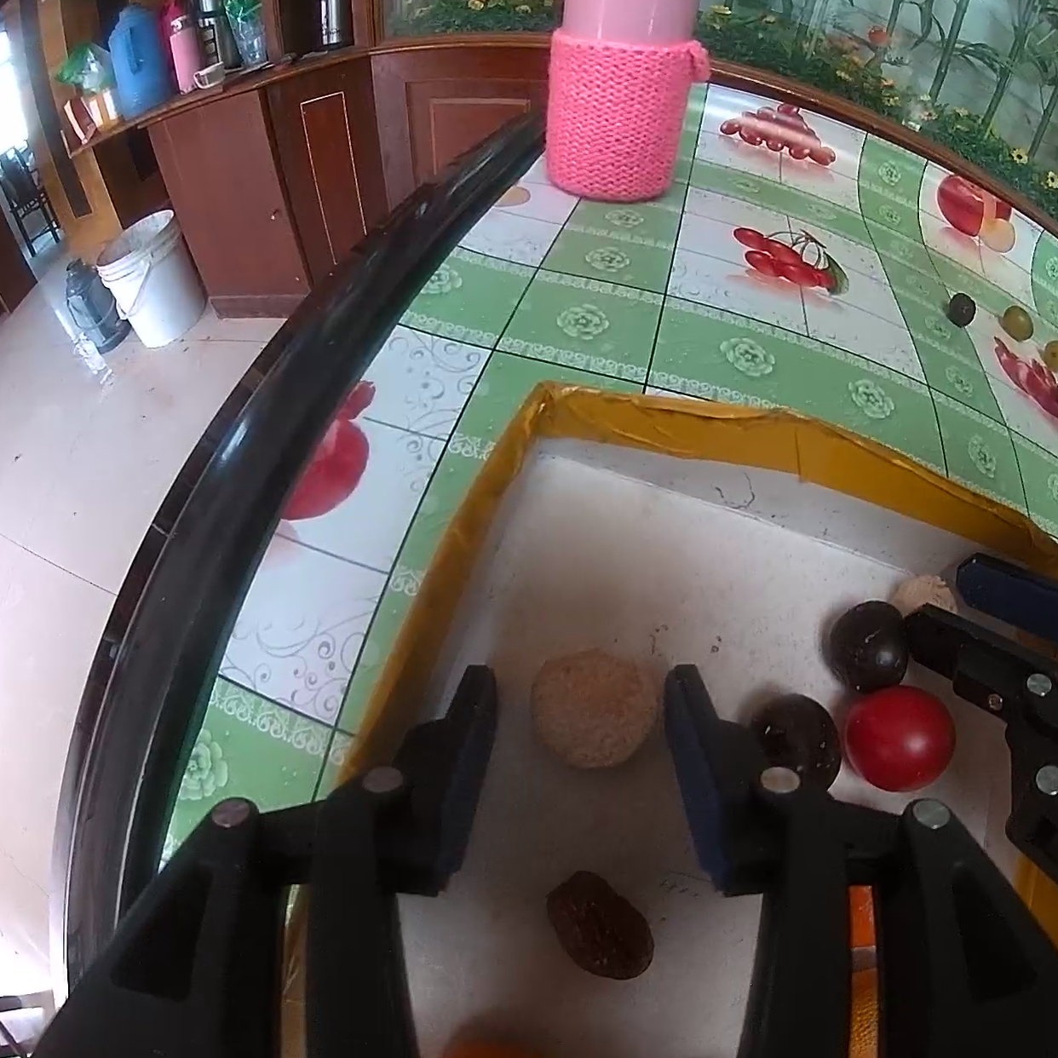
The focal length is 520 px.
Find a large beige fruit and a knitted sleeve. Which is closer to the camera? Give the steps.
Large beige fruit: pixel (595, 708), depth ~ 11.3 cm
Knitted sleeve: pixel (621, 112), depth ~ 19.5 cm
Comparison: 11.3 < 19.5
Closer to the camera: large beige fruit
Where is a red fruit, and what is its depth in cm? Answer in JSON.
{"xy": [899, 738], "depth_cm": 10.7}
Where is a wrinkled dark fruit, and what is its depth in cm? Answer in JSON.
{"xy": [600, 925], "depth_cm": 9.2}
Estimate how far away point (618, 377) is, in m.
0.183
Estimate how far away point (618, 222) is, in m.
0.239
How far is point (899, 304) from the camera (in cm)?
23.9
